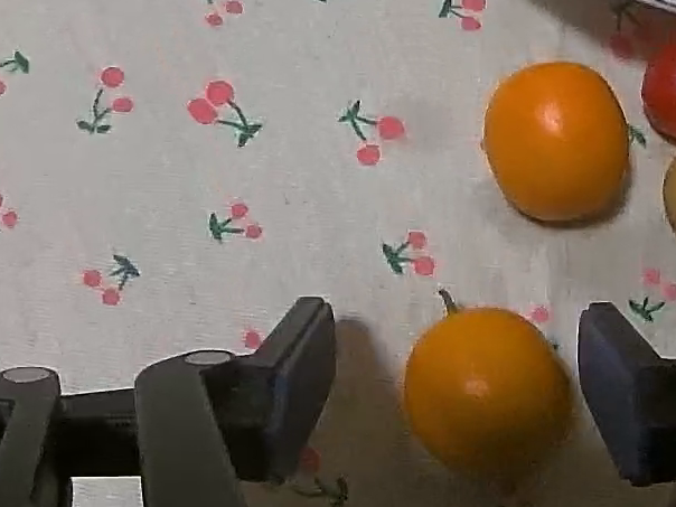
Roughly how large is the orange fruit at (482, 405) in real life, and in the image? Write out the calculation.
Real span ≈ 3.1 cm
Edge pixels: (431, 455), (548, 341)
Span in pixels = √((548 − 431)² + (455 − 341)²) = 163 px
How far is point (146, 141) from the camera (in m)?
0.193
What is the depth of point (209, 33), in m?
0.208
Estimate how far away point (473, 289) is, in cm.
19.1
